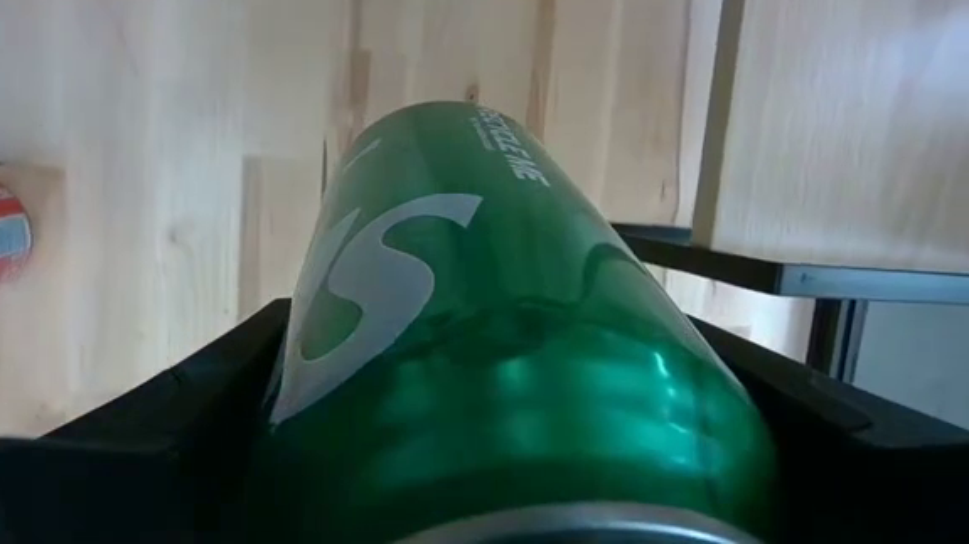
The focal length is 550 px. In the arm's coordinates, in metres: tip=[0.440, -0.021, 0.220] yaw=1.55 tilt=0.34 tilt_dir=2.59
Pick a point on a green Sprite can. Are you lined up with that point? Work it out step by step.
Green Sprite can: pixel (513, 406)
Spot straight below the gripper: (487, 327)
Gap right in the image ≈ -0.012 m (as if seen from straight overhead; perspective puts the point's pixel right of the landing spot)
Gap up in the image ≈ 0.004 m
Image right, in the arm's axes = (cos(yaw), sin(yaw)) = (cos(1.55), sin(1.55)) = (0.021, 1.000)
Image up, in the arm's axes = (-sin(yaw), cos(yaw)) = (-1.000, 0.021)
Move = gap right × image right + gap up × image up = -0.012 × (0.021, 1.000) + 0.004 × (-1.000, 0.021) = (-0.004, -0.012) m
Target = tip + move = (0.440, -0.021) + (-0.004, -0.012) = (0.436, -0.033) m
Distance to move = √((-0.004)² + (-0.012)²) = 0.013 m
Lined up (within 0.02 m)? 0.013 < 0.02, so yes
